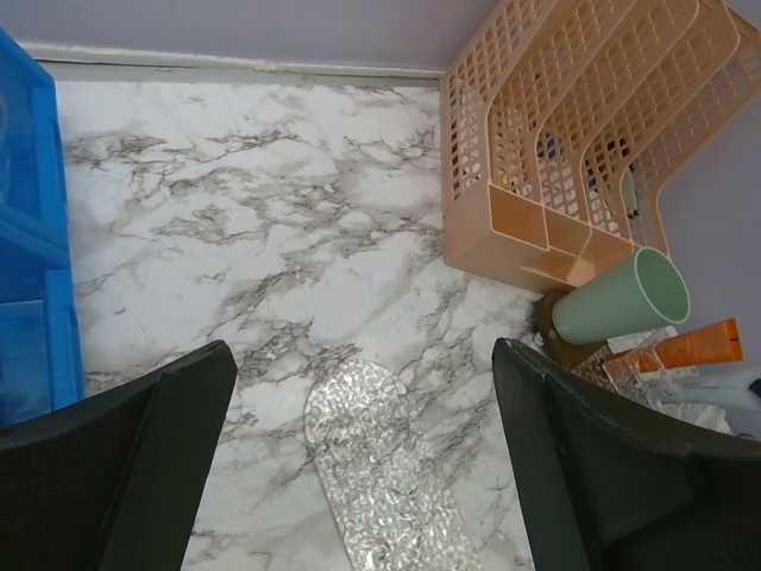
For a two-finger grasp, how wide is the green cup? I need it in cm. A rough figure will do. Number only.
7
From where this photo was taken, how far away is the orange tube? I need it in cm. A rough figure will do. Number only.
49
